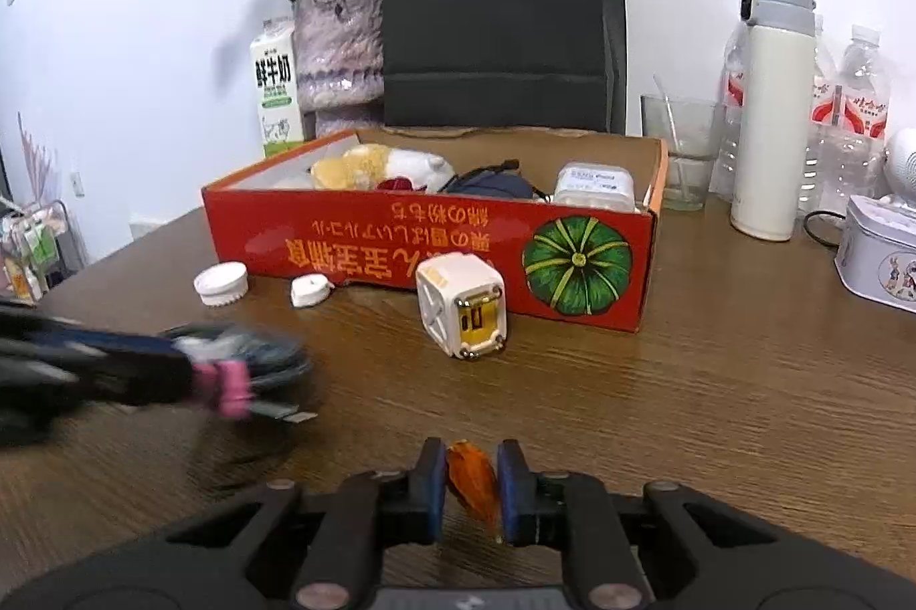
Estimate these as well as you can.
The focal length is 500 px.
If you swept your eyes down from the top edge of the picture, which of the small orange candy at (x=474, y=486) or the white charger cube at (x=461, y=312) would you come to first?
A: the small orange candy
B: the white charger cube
B: the white charger cube

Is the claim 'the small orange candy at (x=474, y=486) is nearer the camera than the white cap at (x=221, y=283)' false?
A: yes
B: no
B: no

